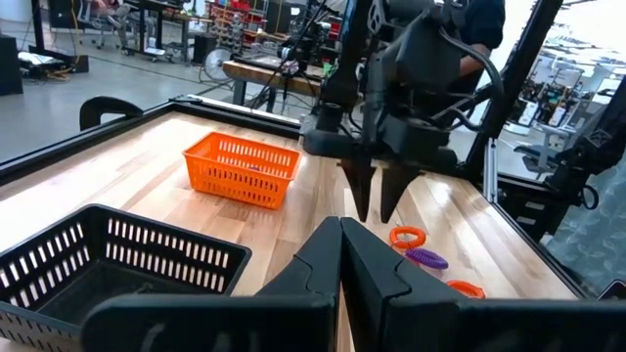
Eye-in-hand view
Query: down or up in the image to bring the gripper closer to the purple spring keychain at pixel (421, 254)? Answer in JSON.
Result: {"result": "down"}
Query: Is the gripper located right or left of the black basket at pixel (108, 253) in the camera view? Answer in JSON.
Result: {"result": "right"}
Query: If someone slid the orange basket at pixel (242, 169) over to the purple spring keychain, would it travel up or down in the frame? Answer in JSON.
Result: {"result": "down"}
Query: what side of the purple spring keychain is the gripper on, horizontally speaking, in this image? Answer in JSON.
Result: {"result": "left"}
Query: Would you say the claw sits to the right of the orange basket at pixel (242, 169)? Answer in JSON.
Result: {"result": true}
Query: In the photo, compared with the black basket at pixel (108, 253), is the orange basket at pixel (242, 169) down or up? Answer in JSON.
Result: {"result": "up"}
